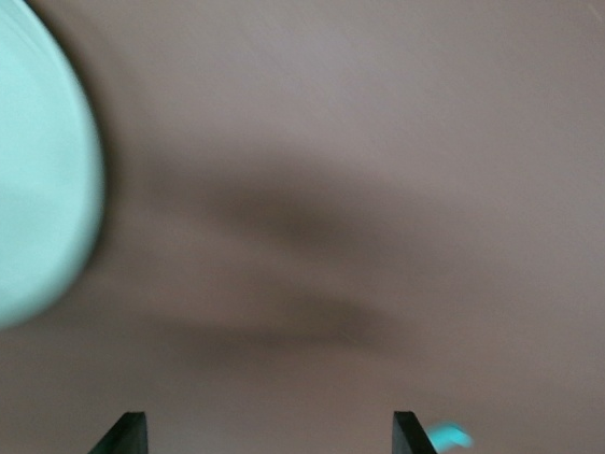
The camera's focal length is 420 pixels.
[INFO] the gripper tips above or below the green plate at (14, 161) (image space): below
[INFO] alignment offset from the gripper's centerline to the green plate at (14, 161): left by 6 in / up by 4 in
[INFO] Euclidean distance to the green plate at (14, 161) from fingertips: 8 in
